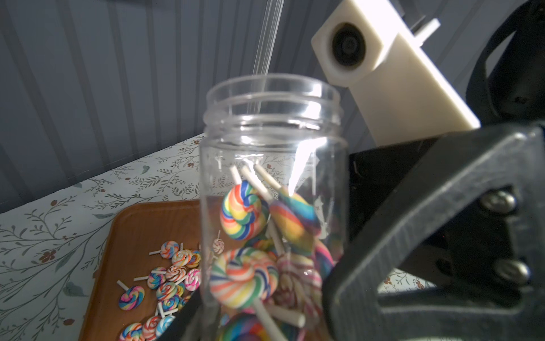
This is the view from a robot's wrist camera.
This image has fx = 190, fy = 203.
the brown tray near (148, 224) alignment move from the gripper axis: Left: 21 centimetres and down: 14 centimetres.
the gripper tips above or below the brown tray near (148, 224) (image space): Below.
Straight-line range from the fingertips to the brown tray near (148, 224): 31 centimetres.
